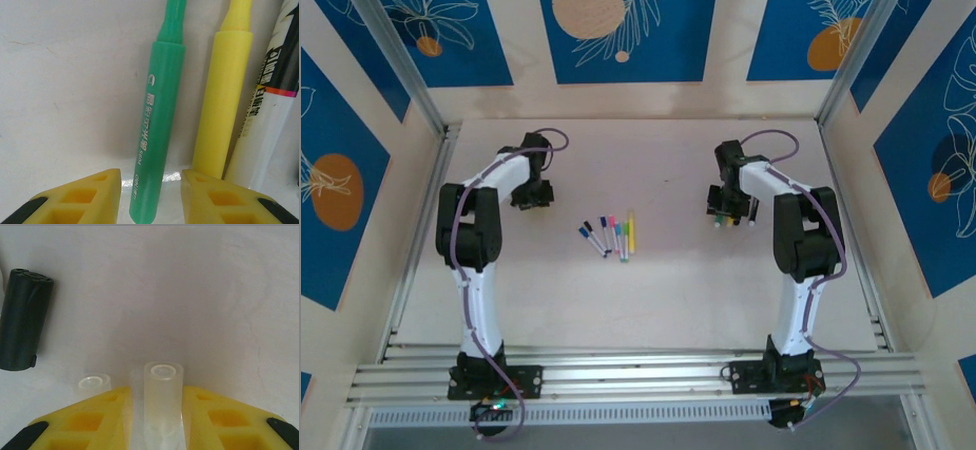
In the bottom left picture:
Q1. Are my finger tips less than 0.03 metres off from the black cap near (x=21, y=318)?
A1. No.

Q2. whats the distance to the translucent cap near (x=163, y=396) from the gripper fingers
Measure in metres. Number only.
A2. 0.005

